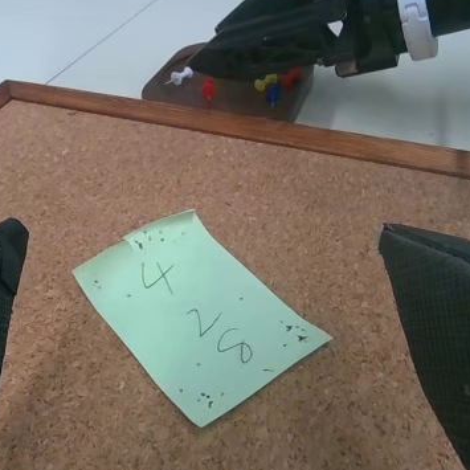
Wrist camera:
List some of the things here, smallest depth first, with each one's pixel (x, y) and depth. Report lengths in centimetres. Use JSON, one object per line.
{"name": "green sticky note", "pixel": [209, 334], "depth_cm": 16.3}
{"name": "blue push pin", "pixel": [273, 94], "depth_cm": 27.6}
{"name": "brown tray", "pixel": [233, 97], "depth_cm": 28.3}
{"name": "red push pin", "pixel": [291, 78], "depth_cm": 28.8}
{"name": "red push pin", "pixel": [208, 84], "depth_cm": 29.0}

